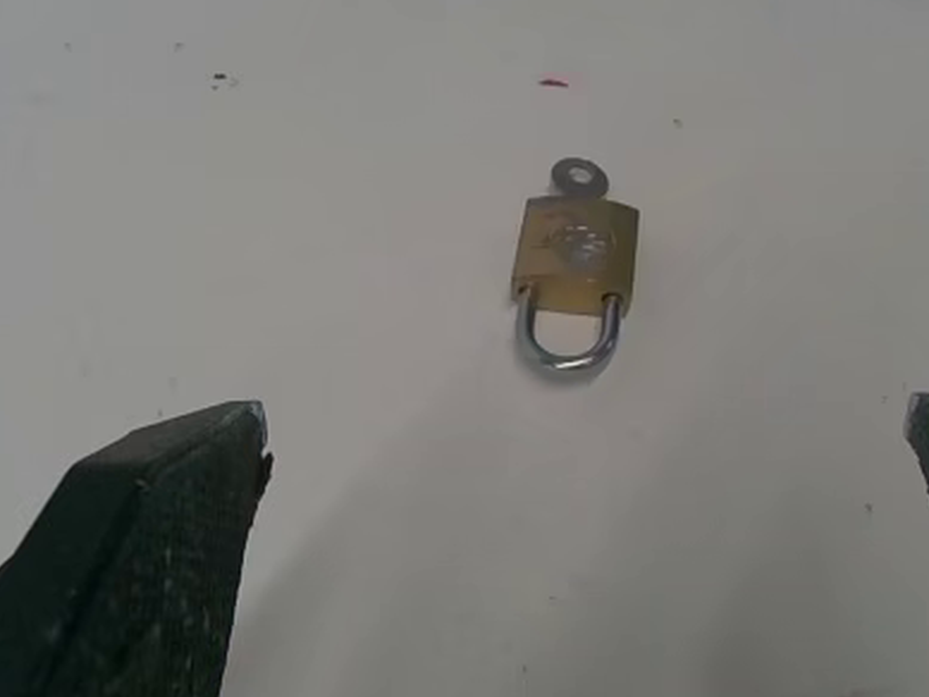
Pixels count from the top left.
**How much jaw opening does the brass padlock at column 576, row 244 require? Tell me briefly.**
Close to 22 millimeters.

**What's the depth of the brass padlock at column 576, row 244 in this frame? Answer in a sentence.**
I'd say 174 millimeters.

